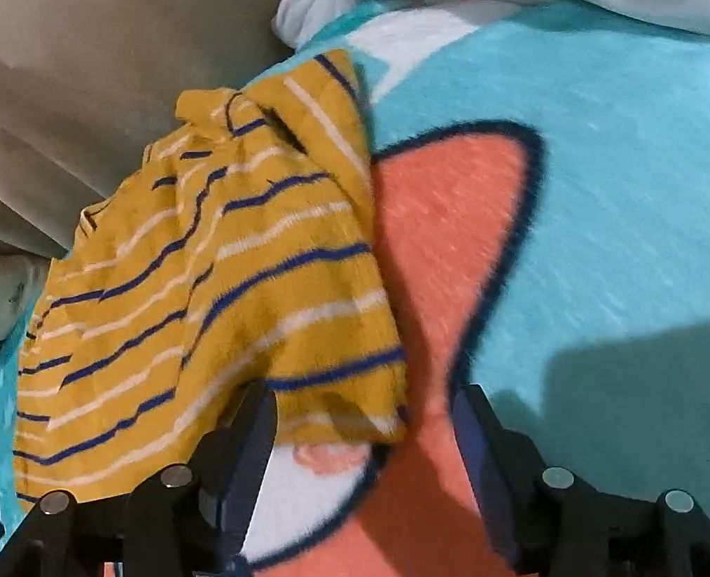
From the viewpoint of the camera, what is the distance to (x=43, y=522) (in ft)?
0.187

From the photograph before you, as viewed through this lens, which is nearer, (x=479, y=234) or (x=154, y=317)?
(x=479, y=234)

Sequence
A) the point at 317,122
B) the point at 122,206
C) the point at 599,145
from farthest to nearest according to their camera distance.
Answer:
1. the point at 122,206
2. the point at 317,122
3. the point at 599,145

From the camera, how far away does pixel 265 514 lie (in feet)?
0.577

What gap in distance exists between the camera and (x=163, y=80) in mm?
313

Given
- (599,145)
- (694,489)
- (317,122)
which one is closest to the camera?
(694,489)

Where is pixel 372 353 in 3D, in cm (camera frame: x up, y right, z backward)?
(-2.2, 0.6, -14.7)

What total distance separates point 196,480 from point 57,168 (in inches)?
17.05

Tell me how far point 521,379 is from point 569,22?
0.160 metres

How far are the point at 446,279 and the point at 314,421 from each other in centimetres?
7.3

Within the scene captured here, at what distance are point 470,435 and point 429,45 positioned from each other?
0.198 m

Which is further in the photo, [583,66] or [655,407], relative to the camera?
[583,66]

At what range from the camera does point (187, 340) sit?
0.180 m

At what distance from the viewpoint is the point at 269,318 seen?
153 mm

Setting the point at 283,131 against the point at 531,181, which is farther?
the point at 283,131

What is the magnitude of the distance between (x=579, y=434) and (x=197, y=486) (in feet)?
0.368

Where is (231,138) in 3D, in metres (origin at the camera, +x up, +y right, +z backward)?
(0.078, -0.065, -0.209)

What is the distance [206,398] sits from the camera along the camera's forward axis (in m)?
0.159

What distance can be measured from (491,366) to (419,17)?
196 mm

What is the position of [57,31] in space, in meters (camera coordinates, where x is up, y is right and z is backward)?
(0.197, -0.233, -0.230)

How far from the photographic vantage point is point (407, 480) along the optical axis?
0.486 feet

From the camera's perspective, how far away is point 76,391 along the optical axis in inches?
8.77

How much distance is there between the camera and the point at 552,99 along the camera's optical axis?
0.153 meters
